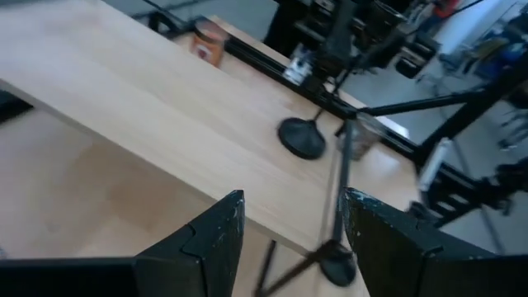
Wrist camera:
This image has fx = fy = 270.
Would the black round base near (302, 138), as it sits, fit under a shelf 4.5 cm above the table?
Yes.
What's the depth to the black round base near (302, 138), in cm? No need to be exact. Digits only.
32
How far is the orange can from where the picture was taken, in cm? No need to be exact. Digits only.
56
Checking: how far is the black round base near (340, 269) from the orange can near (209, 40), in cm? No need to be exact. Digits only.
50
